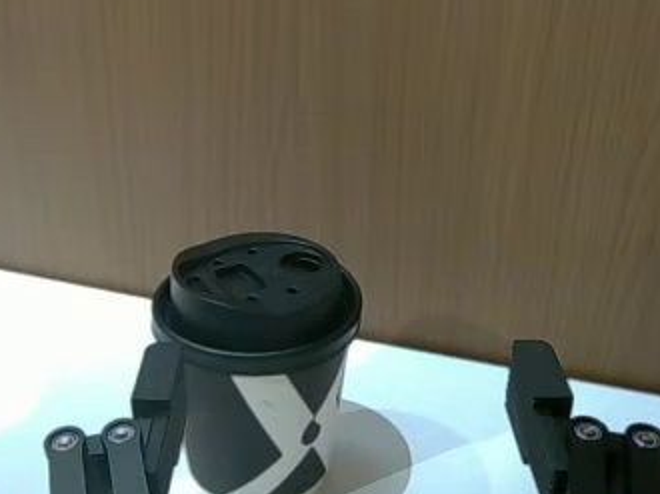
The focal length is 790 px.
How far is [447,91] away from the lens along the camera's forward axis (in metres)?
0.409

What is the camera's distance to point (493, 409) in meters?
0.429

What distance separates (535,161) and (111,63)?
0.825ft

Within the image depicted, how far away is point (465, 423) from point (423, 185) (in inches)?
5.05

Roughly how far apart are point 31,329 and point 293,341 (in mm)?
252

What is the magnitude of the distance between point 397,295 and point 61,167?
0.760 feet

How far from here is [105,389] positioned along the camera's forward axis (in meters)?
0.436

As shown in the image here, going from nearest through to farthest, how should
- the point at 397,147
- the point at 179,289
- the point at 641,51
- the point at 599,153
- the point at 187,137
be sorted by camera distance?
the point at 179,289
the point at 641,51
the point at 599,153
the point at 397,147
the point at 187,137

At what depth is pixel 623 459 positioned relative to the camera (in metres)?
0.152

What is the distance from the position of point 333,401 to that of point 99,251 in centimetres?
25.3

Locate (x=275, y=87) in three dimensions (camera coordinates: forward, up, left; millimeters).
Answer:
(436, 90, 31)

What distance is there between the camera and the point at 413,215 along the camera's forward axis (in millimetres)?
446

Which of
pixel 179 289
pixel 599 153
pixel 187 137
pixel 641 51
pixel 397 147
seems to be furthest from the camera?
pixel 187 137

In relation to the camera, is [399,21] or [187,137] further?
[187,137]

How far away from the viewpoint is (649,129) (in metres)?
0.387

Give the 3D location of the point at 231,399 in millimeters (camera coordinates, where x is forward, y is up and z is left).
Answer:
(312, -59, 39)

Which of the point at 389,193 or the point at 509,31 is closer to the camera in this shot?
the point at 509,31

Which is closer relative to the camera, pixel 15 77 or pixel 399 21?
pixel 399 21

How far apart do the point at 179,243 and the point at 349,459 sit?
186 mm

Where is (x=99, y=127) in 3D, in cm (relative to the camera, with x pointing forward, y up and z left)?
(48.2, 7.5, 14.4)

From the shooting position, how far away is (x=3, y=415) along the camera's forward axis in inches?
16.15

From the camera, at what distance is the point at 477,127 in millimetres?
412

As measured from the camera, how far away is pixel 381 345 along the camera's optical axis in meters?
0.482
